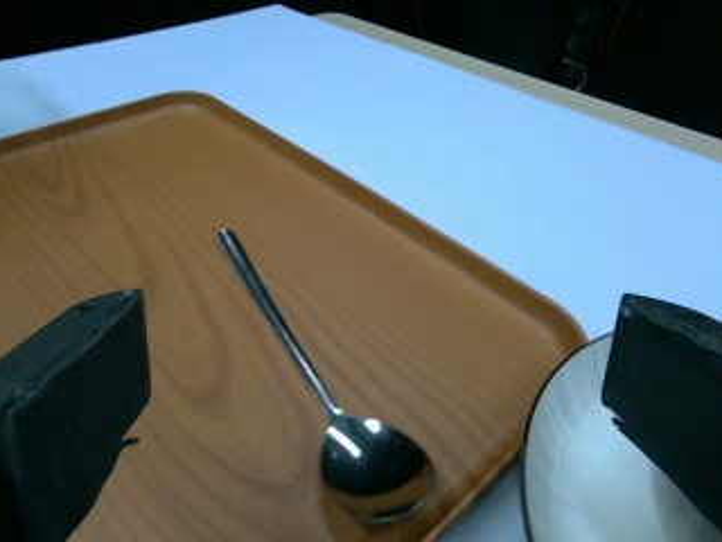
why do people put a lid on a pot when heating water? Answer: so it boils faster
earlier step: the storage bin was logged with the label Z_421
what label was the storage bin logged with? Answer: the storage bin was logged as Z_421.
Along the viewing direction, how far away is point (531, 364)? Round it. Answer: 9 in
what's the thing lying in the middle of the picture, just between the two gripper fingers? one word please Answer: spoon
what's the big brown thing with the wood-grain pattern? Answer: it's a tray with a raised rim.
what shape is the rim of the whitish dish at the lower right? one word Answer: round
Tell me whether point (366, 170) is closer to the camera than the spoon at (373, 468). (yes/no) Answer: no
